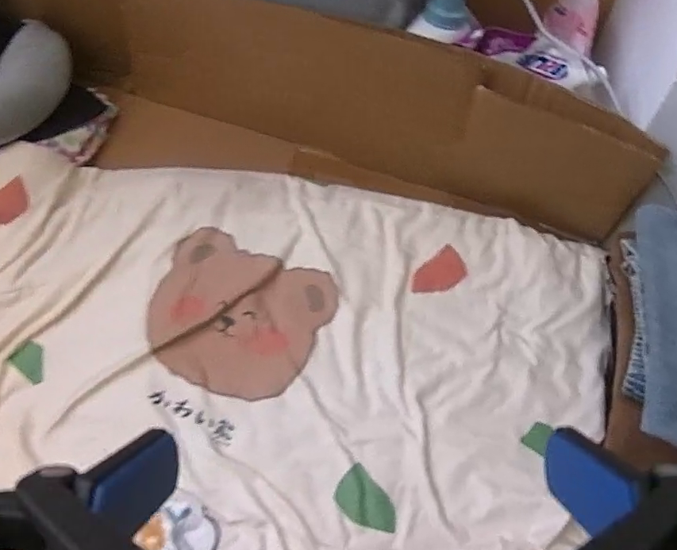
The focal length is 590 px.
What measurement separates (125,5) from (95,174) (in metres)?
0.241

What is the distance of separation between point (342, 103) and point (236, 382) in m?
0.377

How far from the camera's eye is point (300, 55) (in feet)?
2.305

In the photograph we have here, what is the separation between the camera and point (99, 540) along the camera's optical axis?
0.237 feet

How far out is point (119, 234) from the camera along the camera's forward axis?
0.693 m

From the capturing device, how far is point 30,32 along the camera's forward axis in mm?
696

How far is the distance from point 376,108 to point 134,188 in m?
0.333

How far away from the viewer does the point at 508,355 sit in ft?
2.166

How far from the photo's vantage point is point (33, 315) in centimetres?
62.8

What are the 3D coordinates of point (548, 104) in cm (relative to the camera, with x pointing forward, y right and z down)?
(63.9, 24.7, -20.3)

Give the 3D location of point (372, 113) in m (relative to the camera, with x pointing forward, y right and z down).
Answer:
(0.733, 0.043, -0.209)

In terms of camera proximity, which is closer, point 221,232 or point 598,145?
point 598,145

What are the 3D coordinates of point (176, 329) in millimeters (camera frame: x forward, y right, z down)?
(644, -184, 62)

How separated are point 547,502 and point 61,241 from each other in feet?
2.128

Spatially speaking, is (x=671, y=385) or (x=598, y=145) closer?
(x=671, y=385)

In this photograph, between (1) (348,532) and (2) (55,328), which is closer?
(1) (348,532)

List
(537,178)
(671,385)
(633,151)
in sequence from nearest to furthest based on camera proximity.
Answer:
(671,385), (633,151), (537,178)

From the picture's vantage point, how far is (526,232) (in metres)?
0.735

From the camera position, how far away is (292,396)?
620mm

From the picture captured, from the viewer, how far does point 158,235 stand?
69.9cm

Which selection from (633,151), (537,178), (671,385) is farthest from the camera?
(537,178)

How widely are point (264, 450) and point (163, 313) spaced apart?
19.7 cm

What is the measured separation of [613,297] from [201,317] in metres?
0.503
